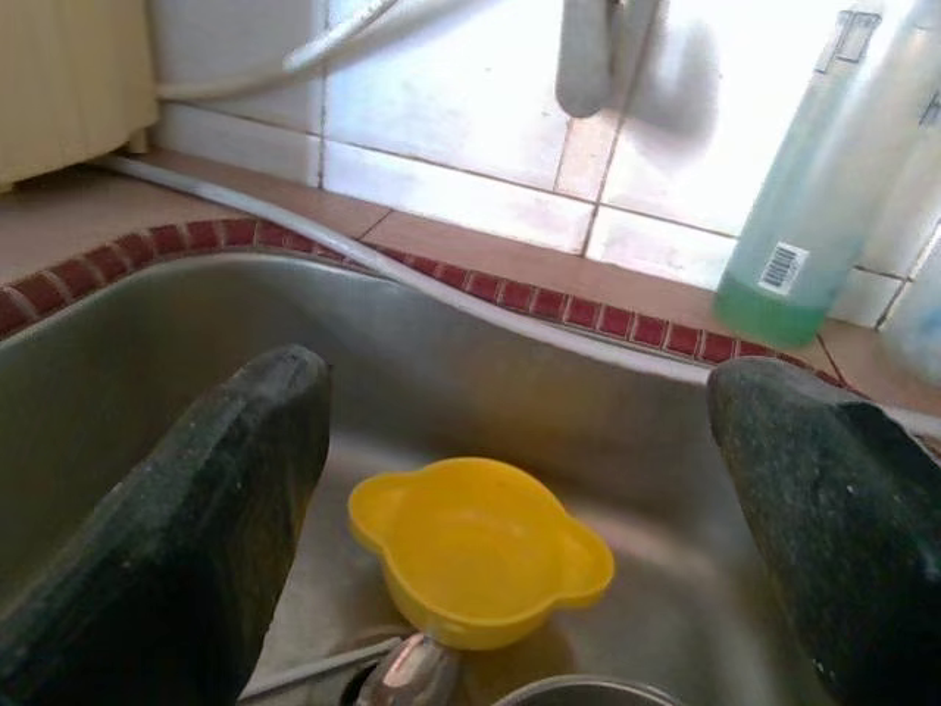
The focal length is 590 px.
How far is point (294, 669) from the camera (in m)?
0.29
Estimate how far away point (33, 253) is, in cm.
28.5
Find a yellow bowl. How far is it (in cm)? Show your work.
Pixel: (480, 549)
Endpoints: (440, 461), (529, 634)
Apparent size = sqrt((529 - 440)^2 + (634 - 461)^2) = 195 px
Physical size: about 10.8 cm
Distance from the camera = focal length * physical size / apparent size = 590 * 10.8 / 195 = 32.7 cm
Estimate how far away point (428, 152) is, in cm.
38.8
